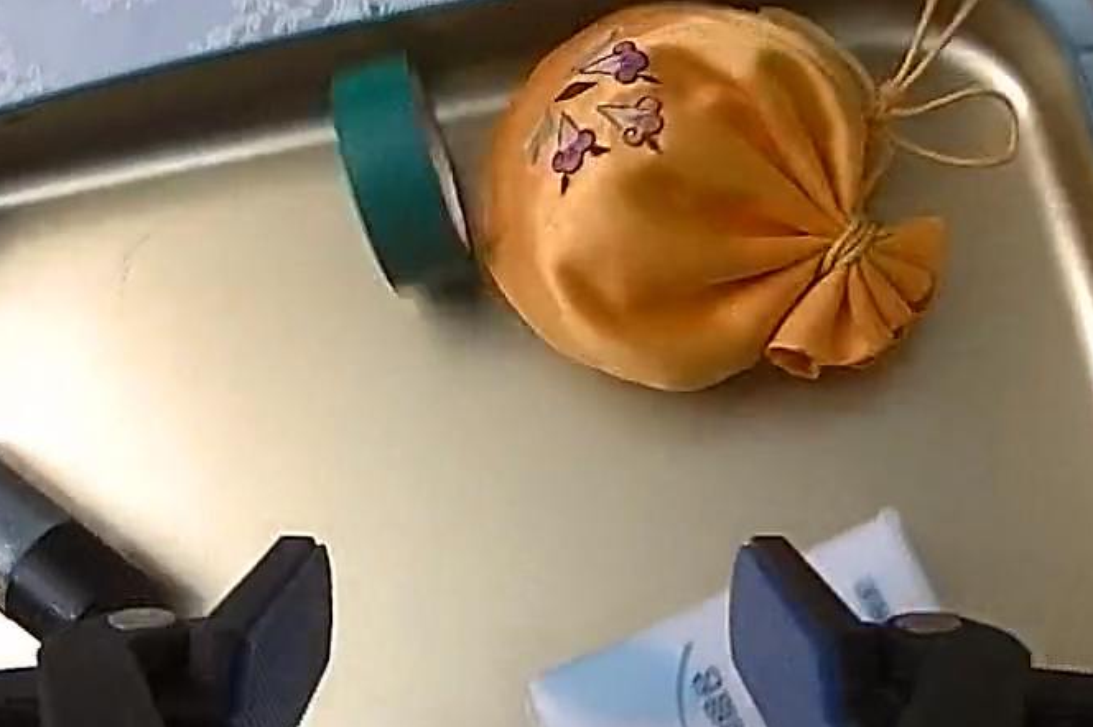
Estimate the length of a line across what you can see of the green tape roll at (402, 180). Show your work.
True size ≈ 2.1 cm
Opposite edges: (351, 202), (452, 168)
Size in pixels = sqrt((452 - 351)^2 + (202 - 168)^2) = 107 px
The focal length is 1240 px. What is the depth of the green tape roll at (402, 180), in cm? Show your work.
Distance from the camera = focal length * true size / size in pixels = 1240 * 2.1 / 107 = 24.3 cm
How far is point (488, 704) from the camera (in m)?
0.243
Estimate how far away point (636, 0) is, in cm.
27.3
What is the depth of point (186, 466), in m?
0.275
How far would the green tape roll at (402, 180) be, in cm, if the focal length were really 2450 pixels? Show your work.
Distance from the camera = focal length * true size / size in pixels = 2450 * 2.1 / 107 = 48.1 cm
